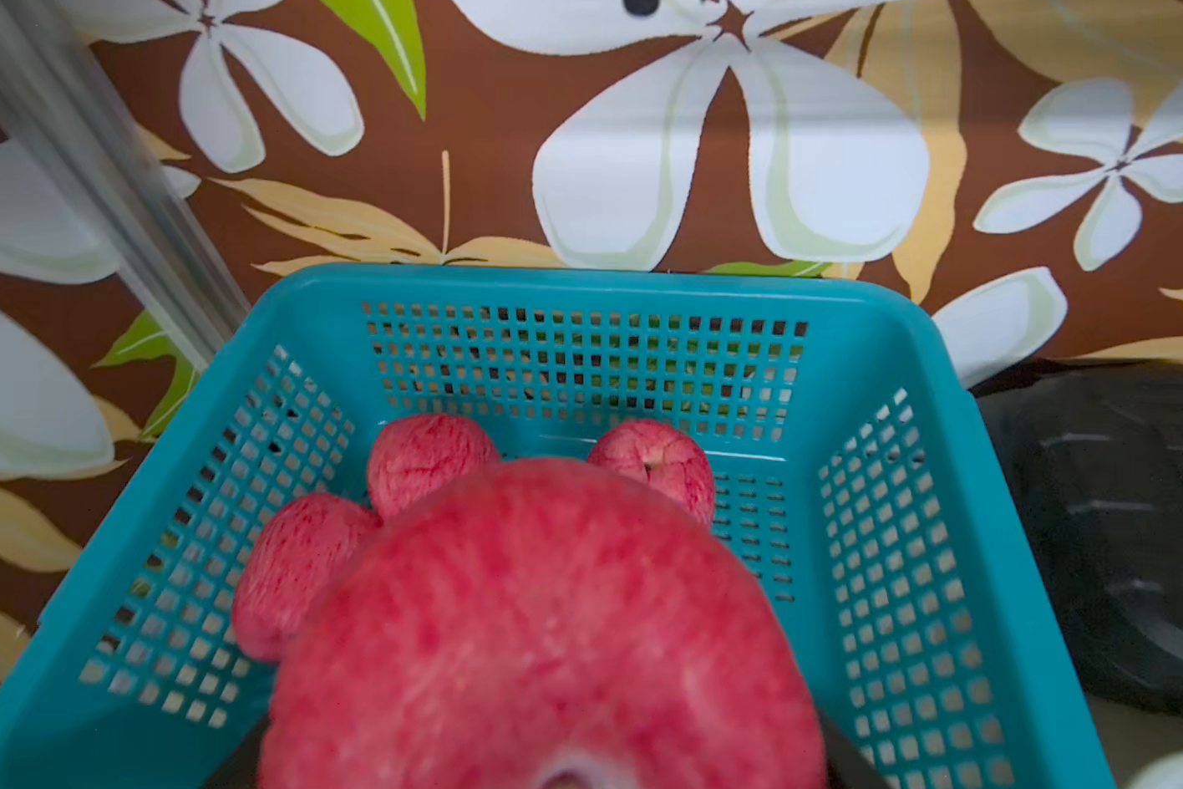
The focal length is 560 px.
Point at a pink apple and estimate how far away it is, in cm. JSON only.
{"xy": [545, 706], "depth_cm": 5.7}
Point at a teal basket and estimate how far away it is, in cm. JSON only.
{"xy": [801, 376], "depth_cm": 30.3}
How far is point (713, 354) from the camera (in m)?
0.307
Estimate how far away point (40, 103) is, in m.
0.266
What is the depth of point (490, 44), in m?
0.242
